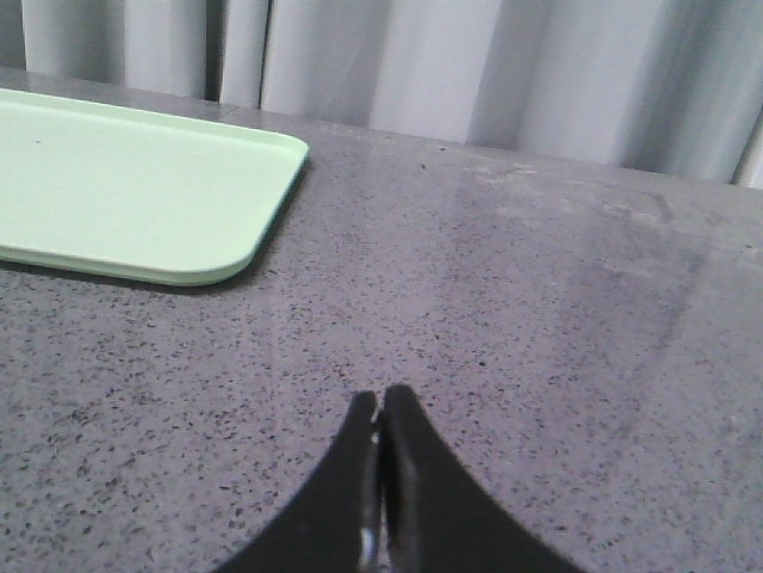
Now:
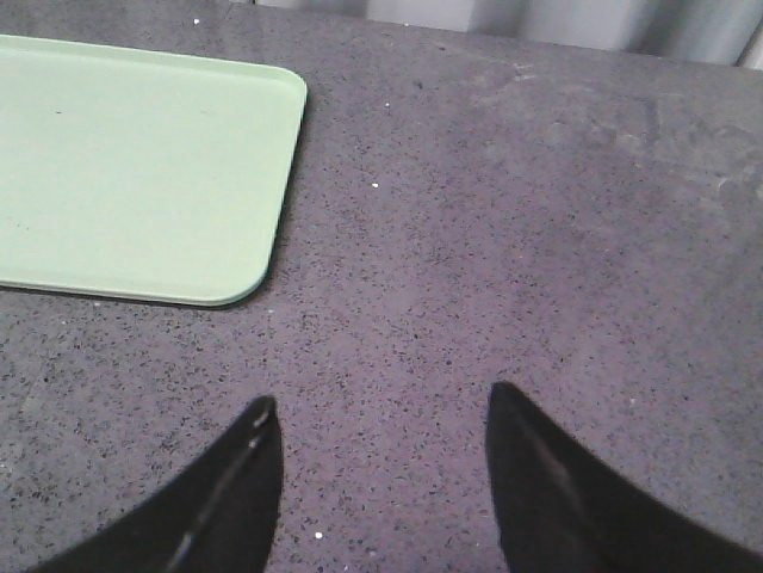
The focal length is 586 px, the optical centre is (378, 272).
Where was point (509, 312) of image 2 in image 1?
[550, 326]
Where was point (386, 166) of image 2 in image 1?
[392, 209]
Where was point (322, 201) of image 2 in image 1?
[320, 225]
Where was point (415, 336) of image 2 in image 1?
[436, 336]
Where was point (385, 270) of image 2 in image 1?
[395, 280]
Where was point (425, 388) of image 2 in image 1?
[453, 385]
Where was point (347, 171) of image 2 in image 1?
[348, 208]
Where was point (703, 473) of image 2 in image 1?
out of view
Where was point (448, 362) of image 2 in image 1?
[482, 363]
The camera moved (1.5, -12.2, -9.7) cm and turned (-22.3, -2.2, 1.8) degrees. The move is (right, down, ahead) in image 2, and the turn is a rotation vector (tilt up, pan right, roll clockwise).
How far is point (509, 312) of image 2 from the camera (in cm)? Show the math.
In image 1: (550, 326)
Lens distortion: small
Without the rotation = (550, 326) rotated by (22.3, 2.2, -1.8) degrees = (581, 85)
Shift in y = 85 − 312 = -227 px
Pixels from centre = 85 − 272 = -187 px
Depth = (focal length × move down − pixels from centre × move ahead) ÷ shift = (586 × (-12.2) − (-187) × (-9.7)) ÷ (-227) = (-7149.2 − 1813.9) ÷ (-227) = -8963.1 ÷ (-227) = 39.5 cm
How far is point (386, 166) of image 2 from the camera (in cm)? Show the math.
In image 1: (392, 209)
Lens distortion: small
Without the rotation = (392, 209) rotated by (22.3, 2.2, -1.8) degrees = (412, -47)
Shift in y = -47 − 166 = -213 px
Pixels from centre = -47 − 272 = -319 px
Depth = (focal length × move down − pixels from centre × move ahead) ÷ shift = (586 × (-12.2) − (-319) × (-9.7)) ÷ (-213) = (-7149.2 − 3094.3) ÷ (-213) = -10243.5 ÷ (-213) = 48.1 cm
